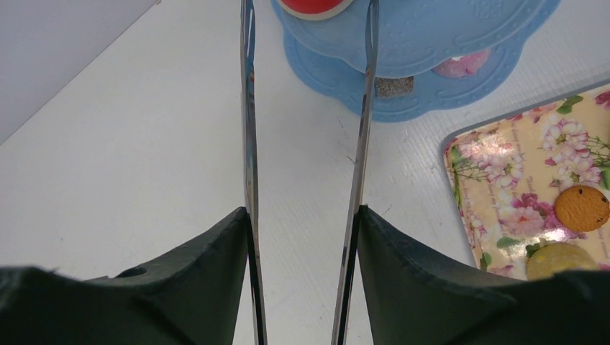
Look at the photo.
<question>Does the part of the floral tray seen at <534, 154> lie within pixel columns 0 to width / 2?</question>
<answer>No</answer>
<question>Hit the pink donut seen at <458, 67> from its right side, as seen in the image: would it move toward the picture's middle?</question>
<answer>Yes</answer>
